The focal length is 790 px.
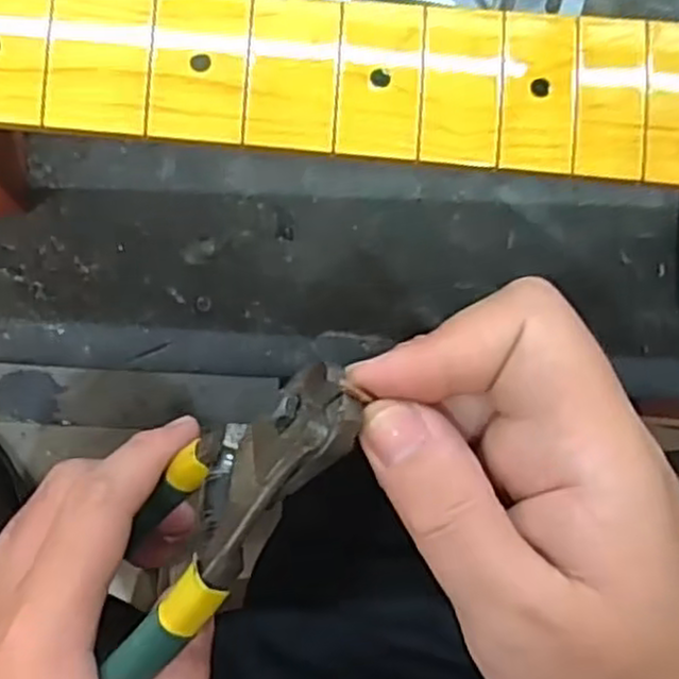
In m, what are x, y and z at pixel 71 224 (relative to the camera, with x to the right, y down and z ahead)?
(-0.105, -0.044, 0.302)

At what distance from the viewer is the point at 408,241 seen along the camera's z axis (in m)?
0.31

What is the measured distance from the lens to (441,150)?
0.25 m

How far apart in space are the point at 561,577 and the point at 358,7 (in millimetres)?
175

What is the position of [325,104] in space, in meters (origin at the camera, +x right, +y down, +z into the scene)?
(-0.005, -0.069, 0.244)

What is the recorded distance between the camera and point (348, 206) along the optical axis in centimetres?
31.4

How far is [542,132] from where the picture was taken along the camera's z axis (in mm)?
252

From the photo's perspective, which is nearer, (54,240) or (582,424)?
(582,424)

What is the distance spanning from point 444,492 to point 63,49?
0.17 metres

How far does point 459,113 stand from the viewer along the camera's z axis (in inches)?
9.83

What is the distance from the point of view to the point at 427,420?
0.20 meters

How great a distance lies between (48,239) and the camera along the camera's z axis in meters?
0.30

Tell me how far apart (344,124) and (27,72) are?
9.5 cm

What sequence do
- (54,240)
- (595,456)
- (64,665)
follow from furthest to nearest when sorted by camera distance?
(54,240) → (64,665) → (595,456)

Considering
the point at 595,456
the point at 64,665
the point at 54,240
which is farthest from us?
the point at 54,240

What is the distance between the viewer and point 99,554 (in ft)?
0.79

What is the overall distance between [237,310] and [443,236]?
85 mm

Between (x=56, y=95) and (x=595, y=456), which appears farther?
(x=56, y=95)

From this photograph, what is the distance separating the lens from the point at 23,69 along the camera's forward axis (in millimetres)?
234

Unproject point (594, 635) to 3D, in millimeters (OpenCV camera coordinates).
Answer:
(60, 72, 190)

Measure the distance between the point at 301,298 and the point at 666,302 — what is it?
14.0 centimetres

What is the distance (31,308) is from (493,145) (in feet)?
0.57

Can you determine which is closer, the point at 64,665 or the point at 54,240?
the point at 64,665
